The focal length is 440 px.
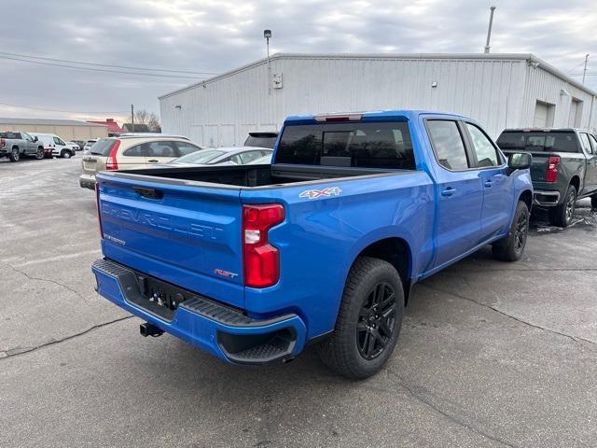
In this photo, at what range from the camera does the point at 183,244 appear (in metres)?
2.68

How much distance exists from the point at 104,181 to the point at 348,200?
6.14 feet

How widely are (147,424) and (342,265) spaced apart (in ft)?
5.18

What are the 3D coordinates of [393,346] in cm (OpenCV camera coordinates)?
(73, 95, 341)

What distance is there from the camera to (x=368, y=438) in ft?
8.61

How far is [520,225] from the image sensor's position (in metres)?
6.10

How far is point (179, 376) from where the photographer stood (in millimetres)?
3318

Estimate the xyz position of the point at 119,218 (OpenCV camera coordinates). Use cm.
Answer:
(-130, -4, 319)

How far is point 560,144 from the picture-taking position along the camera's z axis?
341 inches

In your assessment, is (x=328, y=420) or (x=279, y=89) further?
(x=279, y=89)

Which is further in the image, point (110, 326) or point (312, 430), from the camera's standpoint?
point (110, 326)

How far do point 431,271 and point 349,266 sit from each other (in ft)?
4.97

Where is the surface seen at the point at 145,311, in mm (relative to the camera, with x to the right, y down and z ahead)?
(-1020, 583, 2941)

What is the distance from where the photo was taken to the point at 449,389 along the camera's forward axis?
311cm

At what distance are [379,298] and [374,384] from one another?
0.62m

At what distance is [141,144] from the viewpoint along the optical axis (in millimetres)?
10609

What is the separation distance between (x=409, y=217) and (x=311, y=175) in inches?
55.3

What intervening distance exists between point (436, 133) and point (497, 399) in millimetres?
2292

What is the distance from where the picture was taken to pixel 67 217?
9.55 m

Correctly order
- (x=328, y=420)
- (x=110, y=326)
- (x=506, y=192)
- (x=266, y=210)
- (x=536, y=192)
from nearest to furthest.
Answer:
(x=266, y=210) < (x=328, y=420) < (x=110, y=326) < (x=506, y=192) < (x=536, y=192)

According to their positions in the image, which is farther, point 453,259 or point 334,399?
point 453,259

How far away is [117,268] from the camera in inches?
131

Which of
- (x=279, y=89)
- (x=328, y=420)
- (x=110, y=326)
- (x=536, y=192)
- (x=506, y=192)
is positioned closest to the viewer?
(x=328, y=420)
